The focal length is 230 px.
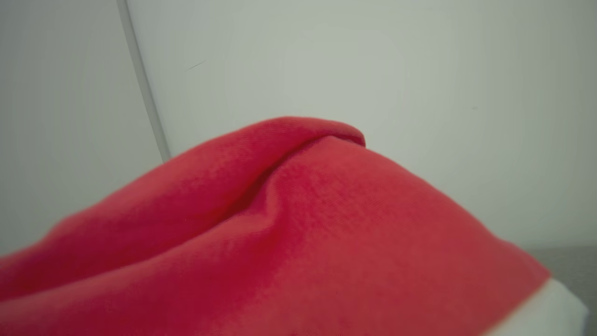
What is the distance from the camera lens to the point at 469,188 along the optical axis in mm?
450

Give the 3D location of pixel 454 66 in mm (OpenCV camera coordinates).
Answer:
(276, -180, 401)

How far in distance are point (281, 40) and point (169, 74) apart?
0.35 m

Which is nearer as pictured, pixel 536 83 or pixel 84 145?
pixel 536 83

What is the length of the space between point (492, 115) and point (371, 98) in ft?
0.70

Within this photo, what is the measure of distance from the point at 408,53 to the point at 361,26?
102 millimetres

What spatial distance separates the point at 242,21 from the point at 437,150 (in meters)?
0.50

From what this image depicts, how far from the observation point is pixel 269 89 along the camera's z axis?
0.54m

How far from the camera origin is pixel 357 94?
475 millimetres

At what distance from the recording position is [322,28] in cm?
45.6

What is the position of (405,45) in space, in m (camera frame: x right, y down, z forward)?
(0.195, -0.225, 0.417)

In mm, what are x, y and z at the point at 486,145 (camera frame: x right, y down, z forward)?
(348, -40, 419)

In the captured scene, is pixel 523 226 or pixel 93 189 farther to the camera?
pixel 93 189

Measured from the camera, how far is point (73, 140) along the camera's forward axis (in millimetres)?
565

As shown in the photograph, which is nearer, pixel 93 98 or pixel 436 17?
pixel 436 17

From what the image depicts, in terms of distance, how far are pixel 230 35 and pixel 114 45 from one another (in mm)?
342

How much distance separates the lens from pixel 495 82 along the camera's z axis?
386mm

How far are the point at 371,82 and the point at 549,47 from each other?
28.2 cm

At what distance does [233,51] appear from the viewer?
53.9cm

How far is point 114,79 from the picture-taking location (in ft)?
1.96

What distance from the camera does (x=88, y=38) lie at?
0.55m
